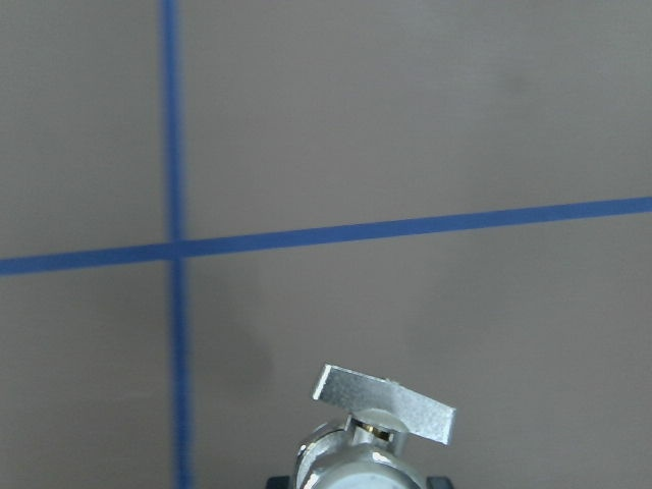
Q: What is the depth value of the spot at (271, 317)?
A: 29 cm
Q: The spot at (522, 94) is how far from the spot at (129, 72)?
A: 25 cm
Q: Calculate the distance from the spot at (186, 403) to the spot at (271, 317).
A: 7 cm
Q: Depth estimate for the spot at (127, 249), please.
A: 29 cm
